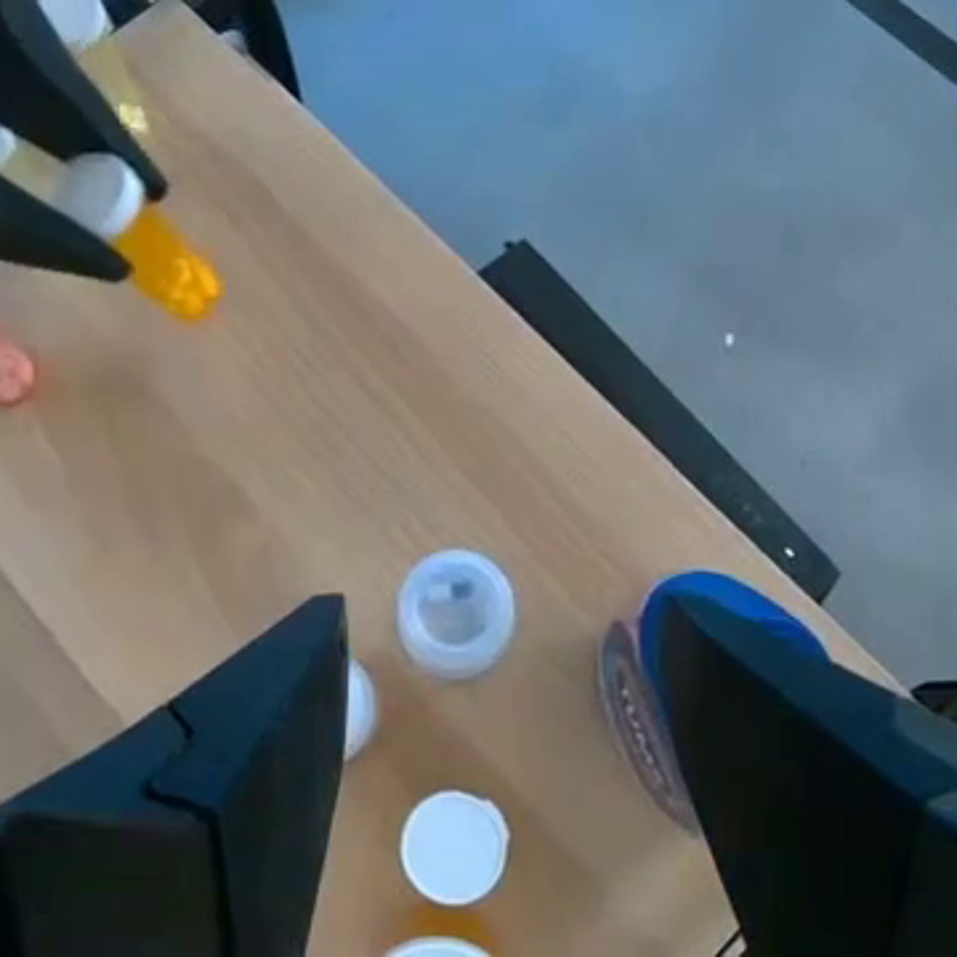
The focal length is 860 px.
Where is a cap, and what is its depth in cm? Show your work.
Pixel: (455, 836)
Edge pixels: (436, 902), (471, 796)
Size in pixels = √((471 - 436)² + (902 - 796)²) = 112 px
Physical size ≈ 2.6 cm
Distance = focal length × physical size / size in pixels = 860 × 2.6 / 112 = 20.0 cm
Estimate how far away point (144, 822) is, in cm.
5.1
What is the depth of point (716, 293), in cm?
143.1
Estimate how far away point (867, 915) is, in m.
0.064
